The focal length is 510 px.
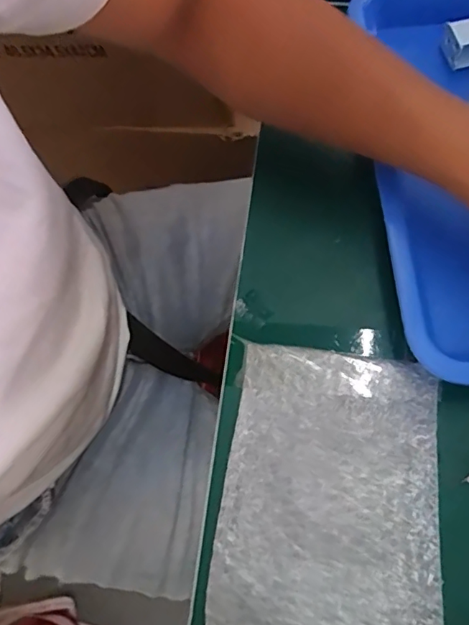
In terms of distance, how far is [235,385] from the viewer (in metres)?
0.328

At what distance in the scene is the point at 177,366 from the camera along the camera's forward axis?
484mm

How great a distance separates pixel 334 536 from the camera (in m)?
0.290

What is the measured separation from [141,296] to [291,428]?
0.809 ft

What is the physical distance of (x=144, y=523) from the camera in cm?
45.7

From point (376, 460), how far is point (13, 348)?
22.8 centimetres

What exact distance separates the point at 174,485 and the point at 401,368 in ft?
0.810

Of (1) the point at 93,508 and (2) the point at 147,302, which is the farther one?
(2) the point at 147,302

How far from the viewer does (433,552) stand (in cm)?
27.6

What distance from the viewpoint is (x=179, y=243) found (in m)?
0.521

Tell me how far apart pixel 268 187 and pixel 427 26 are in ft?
0.645

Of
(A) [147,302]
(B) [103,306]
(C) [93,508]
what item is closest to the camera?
(B) [103,306]

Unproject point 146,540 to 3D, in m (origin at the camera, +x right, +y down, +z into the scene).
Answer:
(-0.071, 0.189, 0.454)

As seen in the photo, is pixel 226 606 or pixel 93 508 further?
pixel 93 508

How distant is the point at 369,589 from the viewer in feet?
0.910

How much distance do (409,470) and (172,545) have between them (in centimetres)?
24.7

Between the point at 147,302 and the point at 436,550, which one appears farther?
the point at 147,302

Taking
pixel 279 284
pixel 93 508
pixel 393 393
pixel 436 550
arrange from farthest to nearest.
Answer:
pixel 93 508, pixel 279 284, pixel 393 393, pixel 436 550

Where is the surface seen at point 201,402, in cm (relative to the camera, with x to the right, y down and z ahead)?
(-3.1, 9.0, 53.3)

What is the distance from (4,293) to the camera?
314 millimetres

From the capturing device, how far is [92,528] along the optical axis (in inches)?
17.88

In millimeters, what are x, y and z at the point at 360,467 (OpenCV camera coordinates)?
(75, 90, 299)

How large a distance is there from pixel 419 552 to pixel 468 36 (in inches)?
14.11
